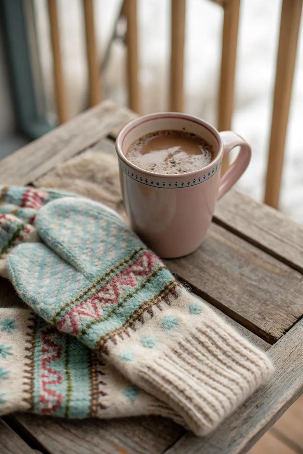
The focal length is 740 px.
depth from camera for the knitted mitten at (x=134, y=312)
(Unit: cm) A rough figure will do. 59
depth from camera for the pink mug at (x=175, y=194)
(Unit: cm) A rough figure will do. 60
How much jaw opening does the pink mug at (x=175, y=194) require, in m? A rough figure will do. 0.09
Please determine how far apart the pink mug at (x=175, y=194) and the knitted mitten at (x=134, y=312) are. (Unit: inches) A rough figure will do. 4
